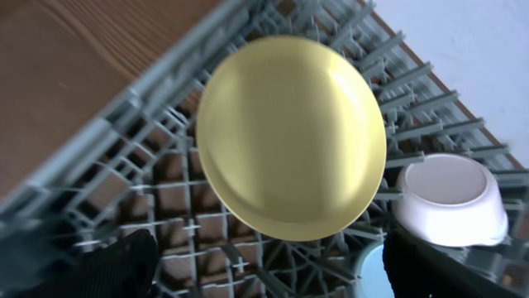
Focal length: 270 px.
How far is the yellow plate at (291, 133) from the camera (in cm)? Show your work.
Real span ≈ 18.4 cm
Edges: (235, 53), (348, 224)
Span in the image = √((348 - 235)² + (224 - 53)²) = 205 px
Distance = focal length × real span / span in the image = 270 × 18.4 / 205 = 24.2 cm
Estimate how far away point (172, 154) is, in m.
0.30
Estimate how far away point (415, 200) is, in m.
0.31
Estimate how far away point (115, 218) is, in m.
0.28
